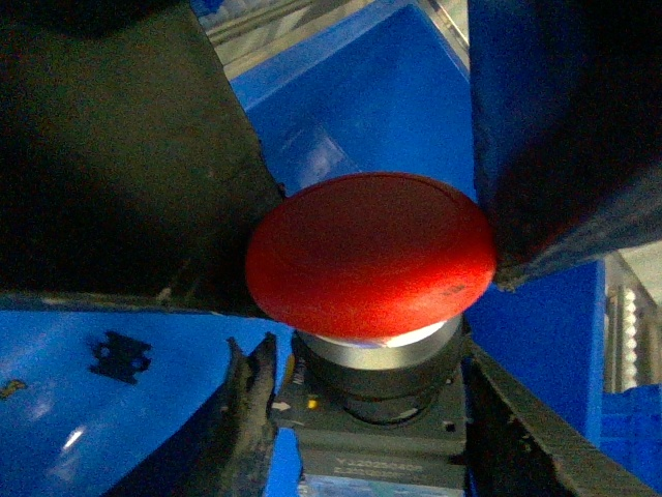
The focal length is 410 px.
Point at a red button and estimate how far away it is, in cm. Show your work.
Pixel: (373, 256)
Edge pixels: (247, 278), (491, 234)
Span in the image = sqrt((491 - 247)**2 + (278 - 234)**2) = 248 px
True span ~ 4.1 cm
Distance from the camera = focal length * true span / span in the image = 410 * 4.1 / 248 = 6.8 cm
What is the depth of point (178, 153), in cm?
7.1
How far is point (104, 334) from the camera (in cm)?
27.0
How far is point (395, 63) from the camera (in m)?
0.384
